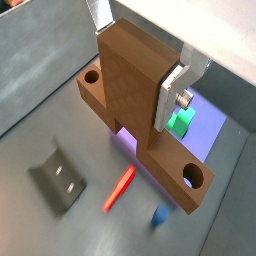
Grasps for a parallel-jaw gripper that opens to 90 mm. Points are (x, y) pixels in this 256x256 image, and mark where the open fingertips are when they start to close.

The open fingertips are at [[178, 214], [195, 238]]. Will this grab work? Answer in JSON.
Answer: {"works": false, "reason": "misses"}

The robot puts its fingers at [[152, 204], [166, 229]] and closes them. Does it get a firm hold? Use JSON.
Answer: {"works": true}

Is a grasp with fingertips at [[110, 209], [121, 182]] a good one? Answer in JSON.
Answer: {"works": false, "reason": "too_narrow"}

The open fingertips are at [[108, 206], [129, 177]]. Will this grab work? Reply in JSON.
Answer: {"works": false, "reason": "too_narrow"}

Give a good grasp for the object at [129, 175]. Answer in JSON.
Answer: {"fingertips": [[114, 183], [126, 196]]}

